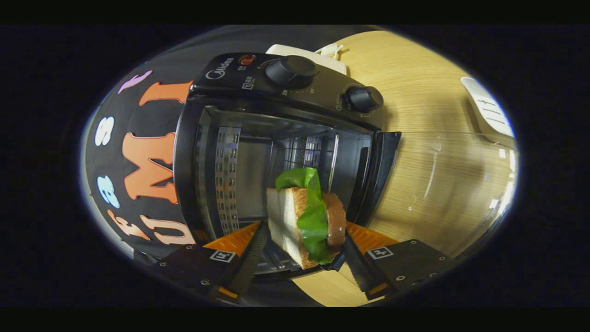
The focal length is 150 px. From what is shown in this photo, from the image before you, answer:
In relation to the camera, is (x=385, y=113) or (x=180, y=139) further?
(x=385, y=113)

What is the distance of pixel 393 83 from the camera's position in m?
0.137

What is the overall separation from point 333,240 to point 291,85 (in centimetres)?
14.0

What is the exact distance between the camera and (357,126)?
13.9 cm

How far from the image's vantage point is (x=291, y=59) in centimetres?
8.0

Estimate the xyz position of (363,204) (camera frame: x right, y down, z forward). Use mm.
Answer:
(77, 45, 166)

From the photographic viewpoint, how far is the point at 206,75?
0.229 ft

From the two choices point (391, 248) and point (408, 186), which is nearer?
point (391, 248)

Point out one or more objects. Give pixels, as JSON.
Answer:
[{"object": "sandwich", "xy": [288, 216]}, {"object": "light wood-grain table", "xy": [415, 83]}]

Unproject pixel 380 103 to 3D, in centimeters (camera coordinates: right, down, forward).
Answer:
(7.7, -7.5, 11.6)

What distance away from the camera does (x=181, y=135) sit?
77 millimetres

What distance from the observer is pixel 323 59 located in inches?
7.26

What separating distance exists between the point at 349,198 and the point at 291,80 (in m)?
0.155

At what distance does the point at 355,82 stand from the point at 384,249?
17.6 cm

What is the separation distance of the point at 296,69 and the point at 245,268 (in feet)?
0.509

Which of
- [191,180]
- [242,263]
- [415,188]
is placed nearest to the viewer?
[242,263]

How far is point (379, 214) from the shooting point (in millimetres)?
163

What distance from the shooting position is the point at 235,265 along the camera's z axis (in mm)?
63
